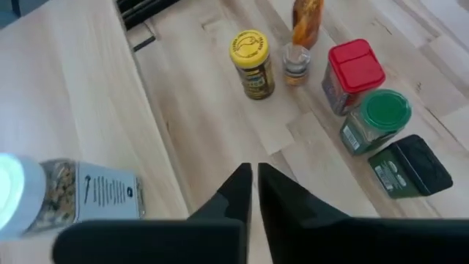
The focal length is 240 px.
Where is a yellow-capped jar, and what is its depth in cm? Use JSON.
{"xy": [250, 43], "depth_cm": 28.6}
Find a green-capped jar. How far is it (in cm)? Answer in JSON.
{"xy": [378, 118], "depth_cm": 22.9}
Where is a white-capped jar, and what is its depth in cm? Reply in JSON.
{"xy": [61, 191], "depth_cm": 14.2}
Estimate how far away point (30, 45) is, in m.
0.324
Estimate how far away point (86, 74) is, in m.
0.283
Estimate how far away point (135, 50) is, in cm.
47.7
